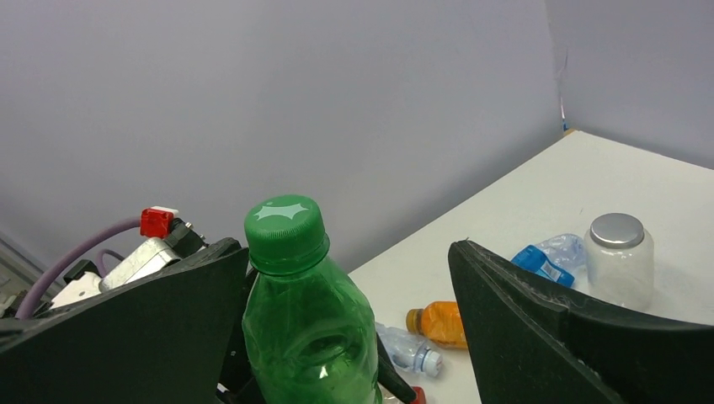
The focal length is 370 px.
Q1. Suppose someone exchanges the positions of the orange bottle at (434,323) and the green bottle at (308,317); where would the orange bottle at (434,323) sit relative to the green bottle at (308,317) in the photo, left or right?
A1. left

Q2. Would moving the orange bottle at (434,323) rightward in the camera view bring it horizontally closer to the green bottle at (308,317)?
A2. no

